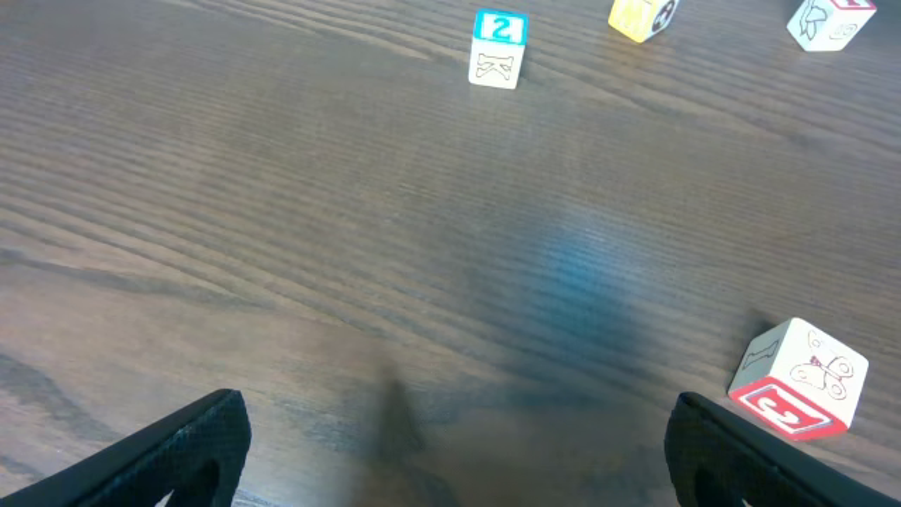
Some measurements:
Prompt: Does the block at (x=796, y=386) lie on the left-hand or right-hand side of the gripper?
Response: From what I can see, right.

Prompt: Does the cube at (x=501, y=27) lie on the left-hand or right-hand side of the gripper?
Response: From what I can see, right.

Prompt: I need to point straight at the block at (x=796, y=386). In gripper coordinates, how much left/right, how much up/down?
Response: The gripper should go 12.3 cm to the right and 4.2 cm down.

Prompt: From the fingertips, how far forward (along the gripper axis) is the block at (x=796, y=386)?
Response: It's 5.5 cm.

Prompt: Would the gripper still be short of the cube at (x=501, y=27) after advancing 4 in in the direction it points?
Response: Yes

